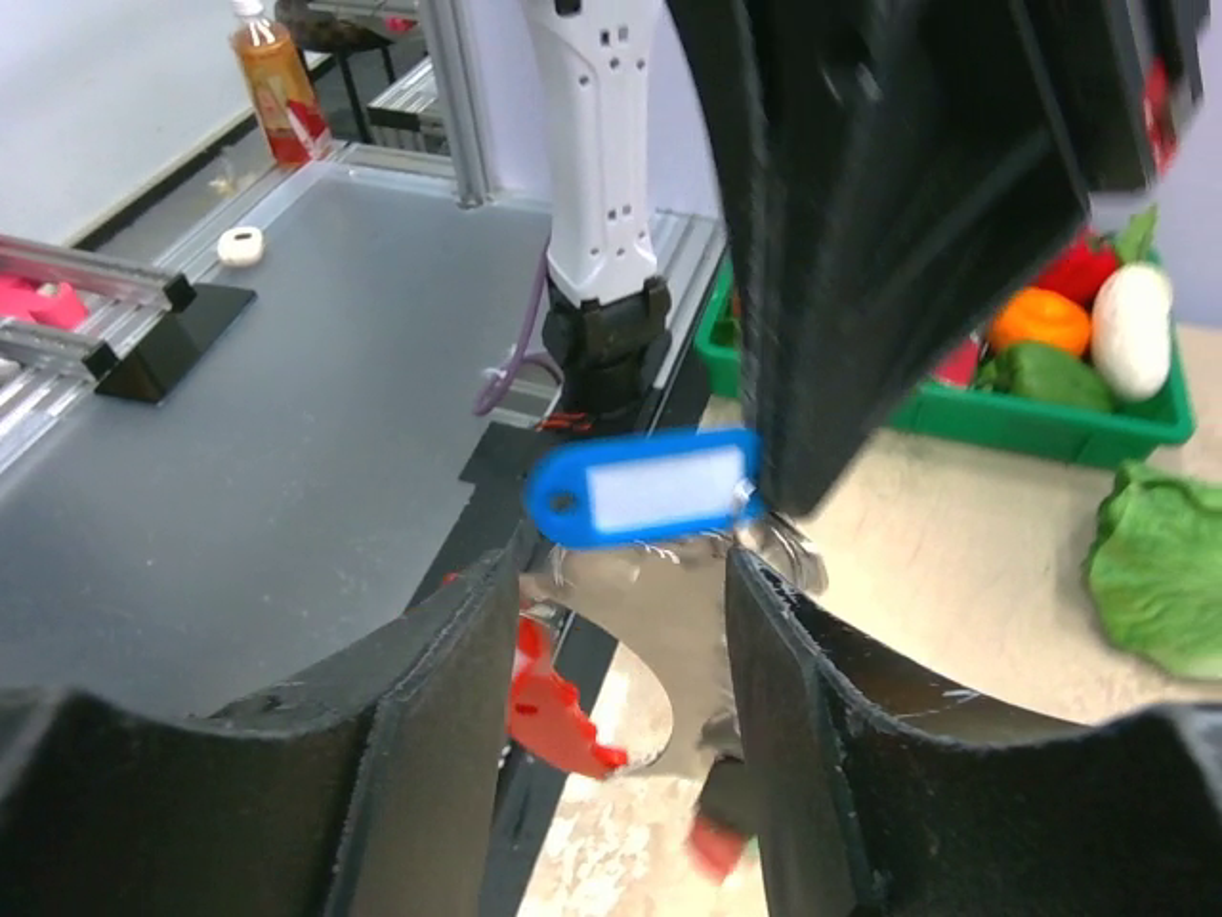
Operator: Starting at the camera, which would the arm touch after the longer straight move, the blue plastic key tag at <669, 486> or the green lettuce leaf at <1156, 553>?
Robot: the green lettuce leaf
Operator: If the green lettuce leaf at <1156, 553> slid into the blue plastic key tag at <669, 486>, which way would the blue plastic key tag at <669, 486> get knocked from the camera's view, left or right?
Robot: left
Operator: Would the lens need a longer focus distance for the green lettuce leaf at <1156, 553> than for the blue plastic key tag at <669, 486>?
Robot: yes
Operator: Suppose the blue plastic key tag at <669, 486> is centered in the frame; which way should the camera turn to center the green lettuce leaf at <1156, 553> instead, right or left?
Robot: right
